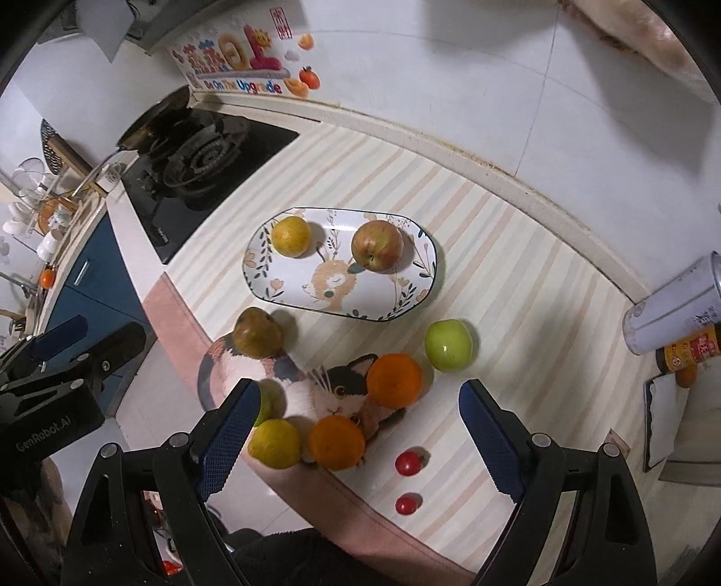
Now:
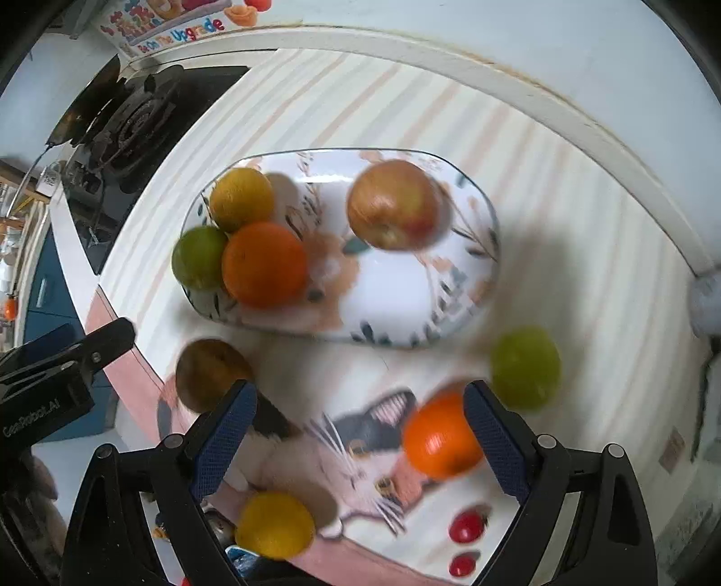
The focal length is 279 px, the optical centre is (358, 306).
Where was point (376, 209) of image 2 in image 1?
[364, 245]
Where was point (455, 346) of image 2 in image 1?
[409, 326]
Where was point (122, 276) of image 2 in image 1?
[189, 268]
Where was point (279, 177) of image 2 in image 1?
[315, 224]
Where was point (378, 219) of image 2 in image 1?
[366, 251]
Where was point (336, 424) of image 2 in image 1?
[329, 373]
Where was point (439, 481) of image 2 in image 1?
[391, 421]
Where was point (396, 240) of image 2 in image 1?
[376, 264]
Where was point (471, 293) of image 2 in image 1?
[417, 297]
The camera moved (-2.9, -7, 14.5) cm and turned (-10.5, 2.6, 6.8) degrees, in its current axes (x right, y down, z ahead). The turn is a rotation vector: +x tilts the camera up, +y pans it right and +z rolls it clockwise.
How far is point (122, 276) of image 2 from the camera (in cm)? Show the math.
Match in image 1: (189, 268)
Lens distortion: too large to triangulate
Depth by eye ≈ 27.2 cm
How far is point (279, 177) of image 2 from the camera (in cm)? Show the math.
Match in image 1: (315, 224)
Lens distortion: too large to triangulate
Depth by eye ≈ 23.3 cm
